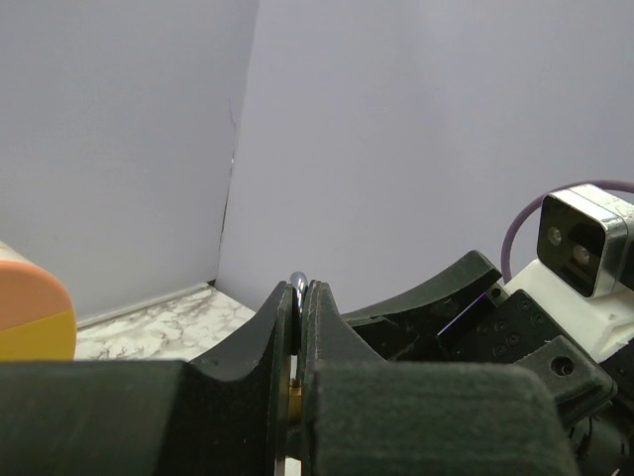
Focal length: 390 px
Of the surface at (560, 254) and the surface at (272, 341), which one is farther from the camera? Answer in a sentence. As for the surface at (272, 341) and the surface at (560, 254), the farther away is the surface at (560, 254).
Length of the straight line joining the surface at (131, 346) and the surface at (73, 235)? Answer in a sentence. Measured in 3D, the distance from the surface at (131, 346) to the surface at (73, 235) is 0.216 m.
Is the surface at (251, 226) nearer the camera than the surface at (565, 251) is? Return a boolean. false
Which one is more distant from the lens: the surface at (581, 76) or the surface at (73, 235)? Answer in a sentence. Comparing the surface at (581, 76) with the surface at (73, 235), the object at greater depth is the surface at (73, 235).
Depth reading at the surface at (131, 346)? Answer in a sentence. The surface at (131, 346) lies at roughly 0.660 m from the camera.
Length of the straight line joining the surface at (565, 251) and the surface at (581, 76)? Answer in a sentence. Measured point to point, the surface at (565, 251) and the surface at (581, 76) are 0.506 m apart.
